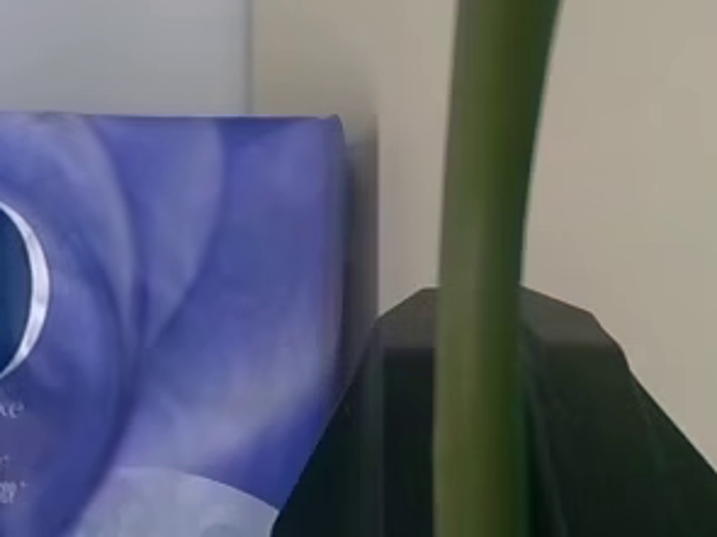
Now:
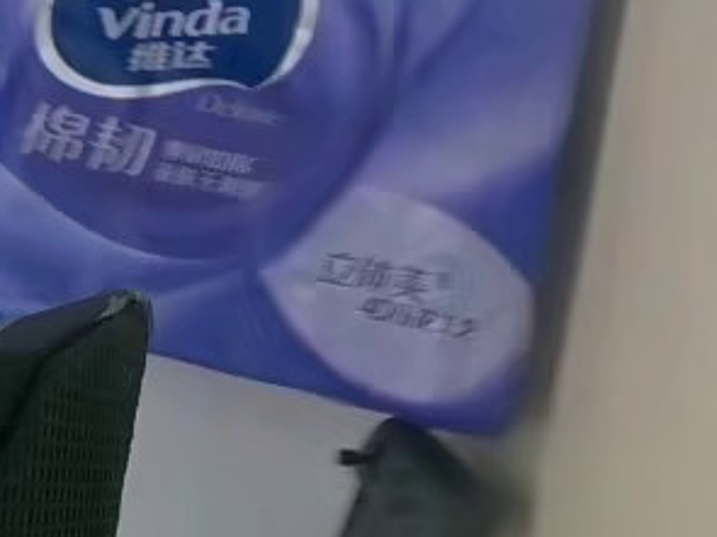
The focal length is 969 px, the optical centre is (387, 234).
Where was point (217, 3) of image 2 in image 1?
out of view
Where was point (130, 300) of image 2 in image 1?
on the gripper
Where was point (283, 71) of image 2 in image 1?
[21, 357]
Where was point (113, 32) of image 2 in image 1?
out of view
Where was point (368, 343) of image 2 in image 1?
out of view
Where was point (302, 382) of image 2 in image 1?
out of view
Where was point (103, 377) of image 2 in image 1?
on the gripper
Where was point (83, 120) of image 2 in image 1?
out of view
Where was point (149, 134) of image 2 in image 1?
out of view
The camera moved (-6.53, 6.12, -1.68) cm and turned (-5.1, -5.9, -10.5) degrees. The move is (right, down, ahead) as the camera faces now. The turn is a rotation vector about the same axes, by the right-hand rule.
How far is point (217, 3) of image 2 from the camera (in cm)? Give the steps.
Same point in image 1: out of view, so can't triangulate
Estimated depth ~ 43.2 cm
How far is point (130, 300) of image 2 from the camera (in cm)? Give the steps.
Same point in image 1: it moves with the camera, so can't triangulate
Estimated depth ~ 9.6 cm
